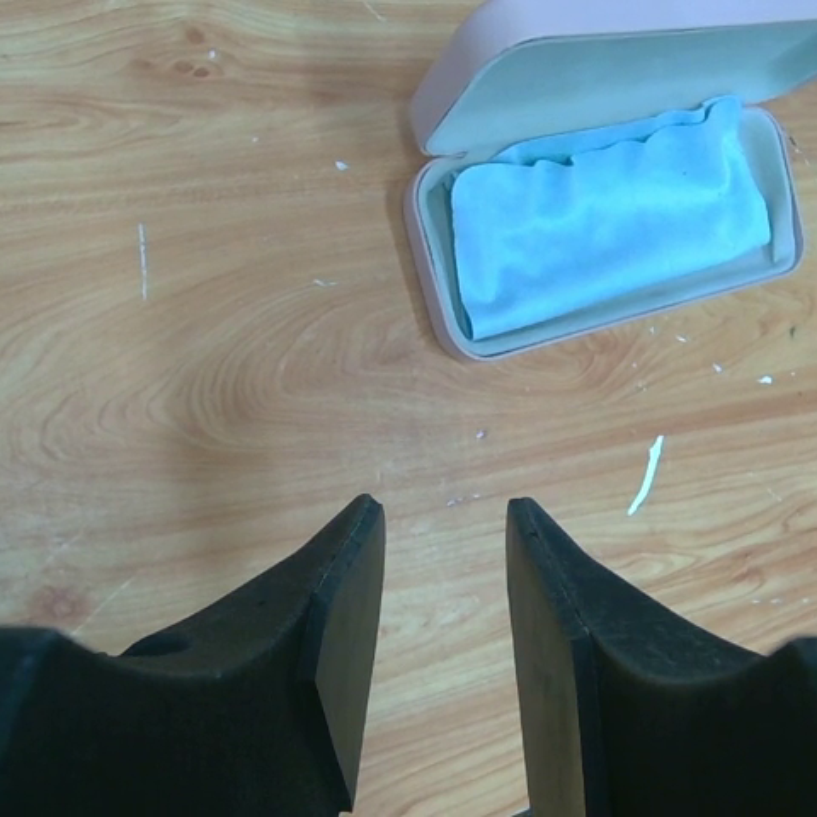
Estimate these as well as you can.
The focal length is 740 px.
> How far off is the light-blue cloth at (x=599, y=211) from the lid at (x=555, y=67)?
Best guess: 6.4 centimeters.
> Let's figure out how wide the light-blue cloth at (x=599, y=211) is.
Close to 5.9 centimeters.
> Report the depth value at the light-blue cloth at (x=599, y=211).
About 26.2 centimeters from the camera.
